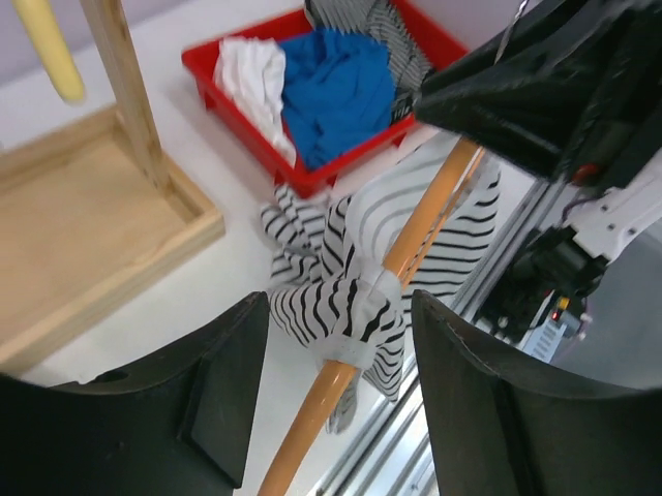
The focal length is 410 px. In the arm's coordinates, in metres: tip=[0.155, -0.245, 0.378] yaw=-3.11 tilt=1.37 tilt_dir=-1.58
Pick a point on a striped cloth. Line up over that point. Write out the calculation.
Striped cloth: at (334, 299)
Going straight down, the gripper lands at: (325, 328)
Gap right in the image ≈ 0.004 m
Gap up in the image ≈ 0.014 m
Image right, in the arm's axes = (cos(yaw), sin(yaw)) = (cos(-3.11), sin(-3.11)) = (-1.000, -0.032)
Image up, in the arm's axes = (-sin(yaw), cos(yaw)) = (0.032, -1.000)
Move = gap right × image right + gap up × image up = 0.004 × (-1.000, -0.032) + 0.014 × (0.032, -1.000) = (-0.004, -0.014) m
New position = tip + move = (0.155, -0.245) + (-0.004, -0.014) = (0.151, -0.259) m
Distance to move = √((-0.004)² + (-0.014)²) = 0.015 m
Lined up before the move (within 0.02 m)? 0.015 < 0.02, so yes
